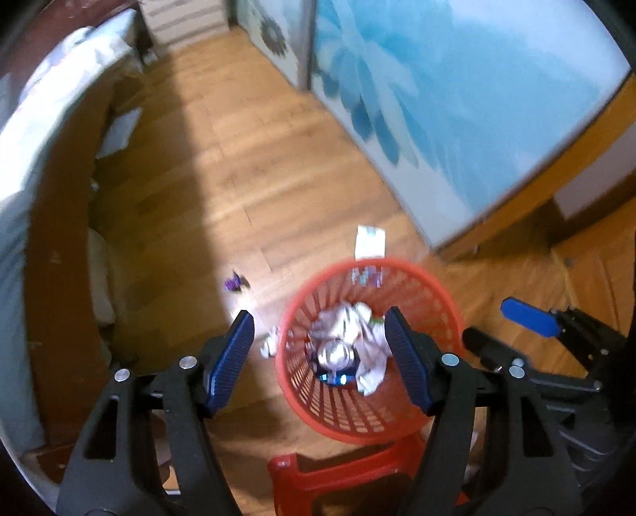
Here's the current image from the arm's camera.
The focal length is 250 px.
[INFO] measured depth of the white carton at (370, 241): 24 inches.
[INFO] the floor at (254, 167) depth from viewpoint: 26 inches.
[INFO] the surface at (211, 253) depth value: 23 inches.
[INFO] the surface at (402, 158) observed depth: 22 inches.
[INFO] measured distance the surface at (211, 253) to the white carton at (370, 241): 16 inches.
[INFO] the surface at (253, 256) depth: 23 inches.
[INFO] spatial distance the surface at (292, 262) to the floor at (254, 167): 12 inches.
